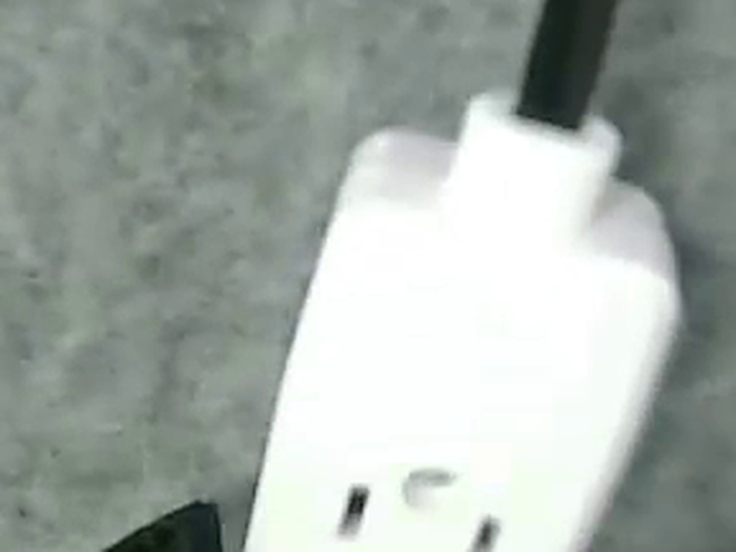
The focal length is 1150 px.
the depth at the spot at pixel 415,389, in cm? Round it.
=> Approximately 10 centimetres.
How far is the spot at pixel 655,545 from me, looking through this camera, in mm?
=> Approximately 127 millimetres.
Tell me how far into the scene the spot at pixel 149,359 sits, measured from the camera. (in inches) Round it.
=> Approximately 5 inches.
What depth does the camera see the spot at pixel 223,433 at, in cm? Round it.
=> Approximately 13 centimetres.
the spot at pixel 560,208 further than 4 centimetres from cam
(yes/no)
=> Yes.
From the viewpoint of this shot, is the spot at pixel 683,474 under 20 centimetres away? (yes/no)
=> Yes.
